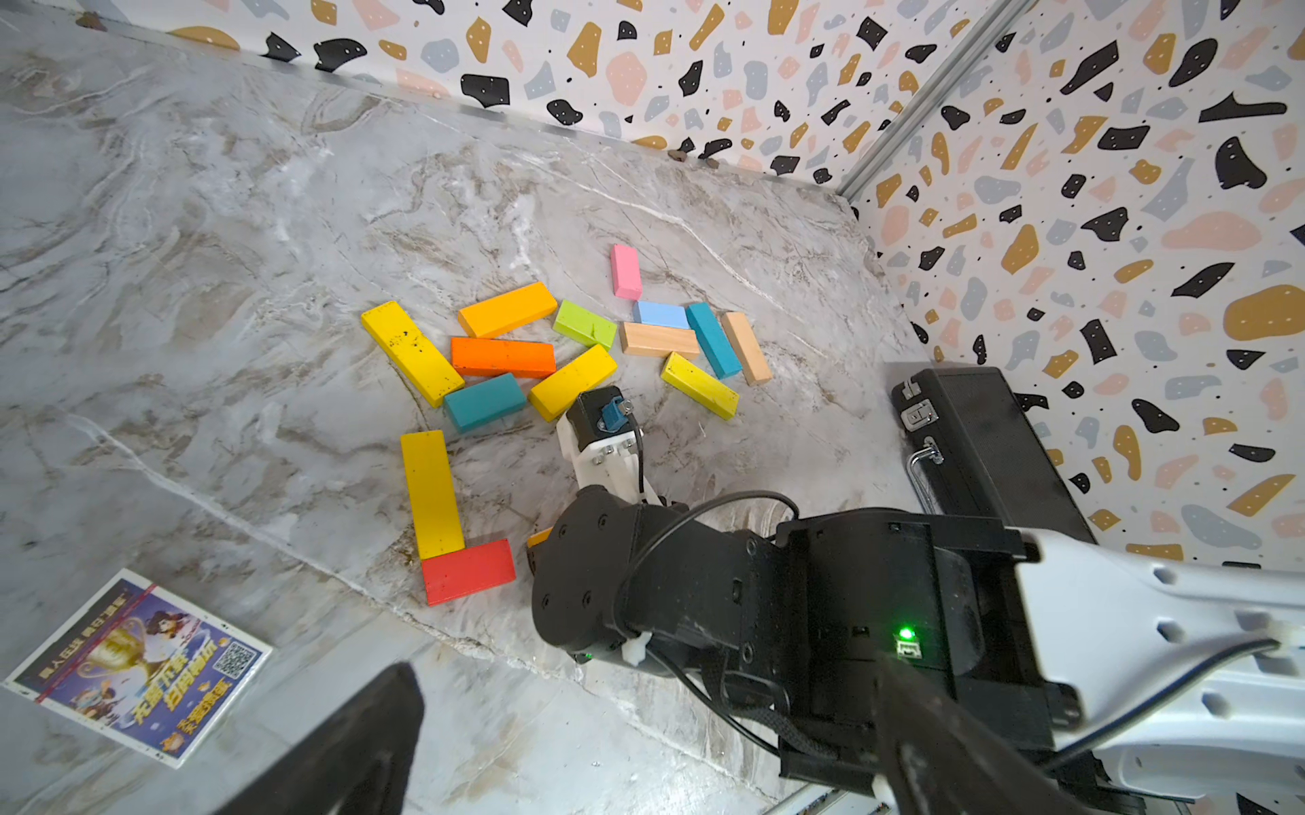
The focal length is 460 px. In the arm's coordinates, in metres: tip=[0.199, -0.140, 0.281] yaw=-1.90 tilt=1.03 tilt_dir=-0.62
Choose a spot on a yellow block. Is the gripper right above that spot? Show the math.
Yellow block: pixel (387, 320)
Spot straight below the gripper: (475, 688)
Offset right in the picture ≈ -0.111 m
Offset up in the picture ≈ 0.247 m
Picture right, in the arm's axes = (cos(yaw), sin(yaw)) = (cos(-1.90), sin(-1.90)) = (-0.323, -0.946)
Picture up, in the arm's axes = (-sin(yaw), cos(yaw)) = (0.946, -0.323)
Move = offset right * picture right + offset up * picture up = -0.111 * (-0.323, -0.946) + 0.247 * (0.946, -0.323) = (0.270, 0.025) m
New position = tip + move = (0.199, -0.140) + (0.270, 0.025) = (0.469, -0.115) m
Distance to move = sqrt(0.270^2 + 0.025^2) = 0.271 m
Lined up (within 0.02 m)? 0.271 >= 0.02, so no
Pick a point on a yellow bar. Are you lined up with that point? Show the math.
Yellow bar: pixel (437, 524)
Spot straight below the gripper: (475, 688)
Offset right in the picture ≈ -0.044 m
Offset up in the picture ≈ 0.097 m
Picture right, in the arm's axes = (cos(yaw), sin(yaw)) = (cos(-1.90), sin(-1.90)) = (-0.323, -0.946)
Picture up, in the arm's axes = (-sin(yaw), cos(yaw)) = (0.946, -0.323)
Move = offset right * picture right + offset up * picture up = -0.044 * (-0.323, -0.946) + 0.097 * (0.946, -0.323) = (0.106, 0.010) m
New position = tip + move = (0.199, -0.140) + (0.106, 0.010) = (0.305, -0.130) m
Distance to move = sqrt(0.106^2 + 0.010^2) = 0.106 m
Lined up (within 0.02 m)? 0.106 >= 0.02, so no
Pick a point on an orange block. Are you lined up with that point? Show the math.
Orange block: pixel (482, 358)
Spot straight below the gripper: (475, 688)
Offset right in the picture ≈ -0.035 m
Offset up in the picture ≈ 0.234 m
Picture right, in the arm's axes = (cos(yaw), sin(yaw)) = (cos(-1.90), sin(-1.90)) = (-0.323, -0.946)
Picture up, in the arm's axes = (-sin(yaw), cos(yaw)) = (0.946, -0.323)
Move = offset right * picture right + offset up * picture up = -0.035 * (-0.323, -0.946) + 0.234 * (0.946, -0.323) = (0.233, -0.042) m
New position = tip + move = (0.199, -0.140) + (0.233, -0.042) = (0.432, -0.182) m
Distance to move = sqrt(0.233^2 + (-0.042)^2) = 0.237 m
Lined up (within 0.02 m)? 0.237 >= 0.02, so no
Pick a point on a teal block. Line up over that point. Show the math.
Teal block: pixel (482, 403)
Spot straight below the gripper: (475, 688)
Offset right in the picture ≈ -0.028 m
Offset up in the picture ≈ 0.194 m
Picture right, in the arm's axes = (cos(yaw), sin(yaw)) = (cos(-1.90), sin(-1.90)) = (-0.323, -0.946)
Picture up, in the arm's axes = (-sin(yaw), cos(yaw)) = (0.946, -0.323)
Move = offset right * picture right + offset up * picture up = -0.028 * (-0.323, -0.946) + 0.194 * (0.946, -0.323) = (0.193, -0.036) m
New position = tip + move = (0.199, -0.140) + (0.193, -0.036) = (0.392, -0.176) m
Distance to move = sqrt(0.193^2 + (-0.036)^2) = 0.196 m
Lined up already (within 0.02 m)? 0.196 >= 0.02, so no
